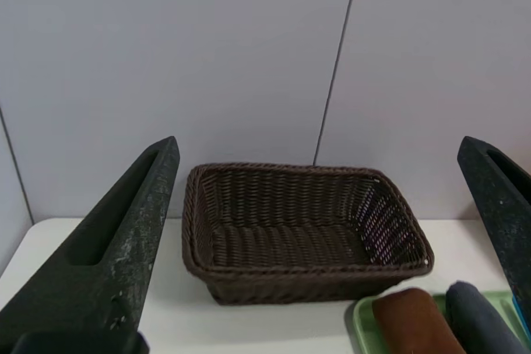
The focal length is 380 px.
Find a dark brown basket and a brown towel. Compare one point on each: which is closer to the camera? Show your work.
Dark brown basket: pixel (303, 234), depth ≈ 58.2 cm
Brown towel: pixel (412, 323), depth ≈ 41.8 cm
Depths: 41.8 < 58.2
Answer: brown towel
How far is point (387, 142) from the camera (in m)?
0.570
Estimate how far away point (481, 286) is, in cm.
55.9
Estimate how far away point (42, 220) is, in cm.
55.1
